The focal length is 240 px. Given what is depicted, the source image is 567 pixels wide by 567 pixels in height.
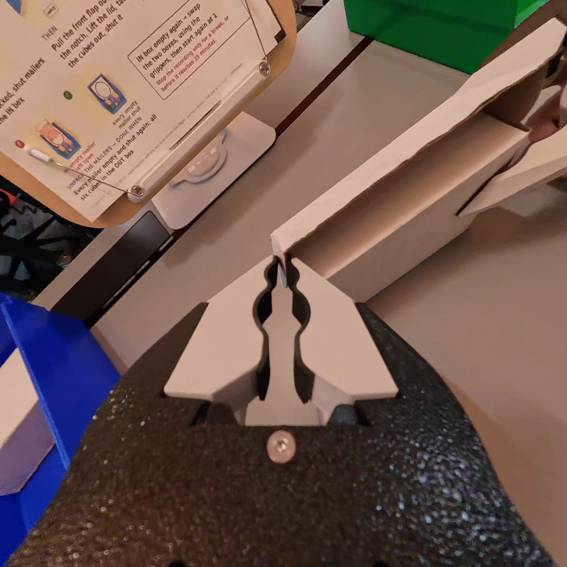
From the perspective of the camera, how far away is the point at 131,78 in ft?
0.753

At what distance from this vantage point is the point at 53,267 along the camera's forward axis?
1.860 meters

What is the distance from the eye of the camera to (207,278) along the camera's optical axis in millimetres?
318

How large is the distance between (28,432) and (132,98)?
0.385 metres

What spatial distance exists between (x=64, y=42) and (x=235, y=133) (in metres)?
0.233

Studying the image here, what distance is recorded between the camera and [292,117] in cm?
37.6

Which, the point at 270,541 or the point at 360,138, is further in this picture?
the point at 360,138

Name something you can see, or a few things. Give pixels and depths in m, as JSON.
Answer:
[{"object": "green bin", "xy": [429, 30], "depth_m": 0.290}, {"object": "white mailer box", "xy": [399, 221], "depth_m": 0.142}]

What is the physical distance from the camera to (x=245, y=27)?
0.248m

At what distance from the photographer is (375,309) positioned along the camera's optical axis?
228 millimetres

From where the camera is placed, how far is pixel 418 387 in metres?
0.066

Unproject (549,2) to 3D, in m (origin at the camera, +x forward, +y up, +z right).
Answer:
(0.149, 0.176, 0.167)

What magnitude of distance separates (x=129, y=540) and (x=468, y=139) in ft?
0.715

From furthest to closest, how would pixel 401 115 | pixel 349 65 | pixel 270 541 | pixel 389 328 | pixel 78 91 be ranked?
pixel 349 65 > pixel 401 115 > pixel 78 91 > pixel 389 328 > pixel 270 541

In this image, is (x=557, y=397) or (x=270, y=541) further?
(x=557, y=397)

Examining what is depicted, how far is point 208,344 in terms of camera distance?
78 millimetres

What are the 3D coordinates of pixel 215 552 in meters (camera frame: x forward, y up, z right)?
(0.038, -0.043, -0.011)

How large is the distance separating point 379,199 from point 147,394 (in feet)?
0.500
